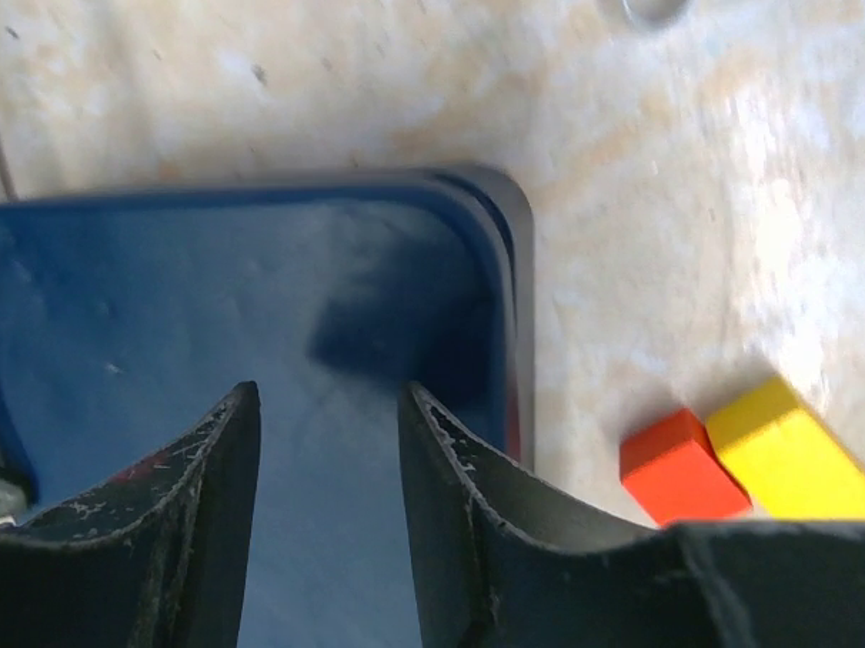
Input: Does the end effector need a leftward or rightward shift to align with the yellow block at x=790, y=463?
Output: Right
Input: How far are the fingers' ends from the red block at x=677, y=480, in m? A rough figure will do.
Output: Approximately 0.11 metres
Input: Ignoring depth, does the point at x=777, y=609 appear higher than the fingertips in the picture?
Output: No
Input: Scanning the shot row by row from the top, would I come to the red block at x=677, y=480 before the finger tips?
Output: No
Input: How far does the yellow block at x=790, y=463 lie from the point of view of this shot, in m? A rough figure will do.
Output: Approximately 0.16 metres
